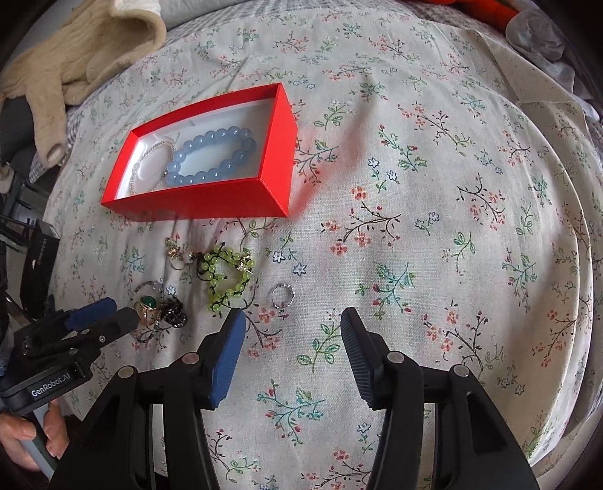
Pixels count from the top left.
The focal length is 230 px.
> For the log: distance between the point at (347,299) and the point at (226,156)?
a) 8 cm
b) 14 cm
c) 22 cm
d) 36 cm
b
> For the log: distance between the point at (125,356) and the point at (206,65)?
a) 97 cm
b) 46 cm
b
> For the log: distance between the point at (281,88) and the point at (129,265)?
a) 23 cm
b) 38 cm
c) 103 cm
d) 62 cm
a
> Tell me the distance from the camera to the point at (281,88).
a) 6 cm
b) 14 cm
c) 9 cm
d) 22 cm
b
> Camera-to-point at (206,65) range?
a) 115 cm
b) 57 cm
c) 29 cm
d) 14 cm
c
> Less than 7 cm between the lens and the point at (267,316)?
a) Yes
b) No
b
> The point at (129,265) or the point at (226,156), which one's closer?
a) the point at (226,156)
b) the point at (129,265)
a
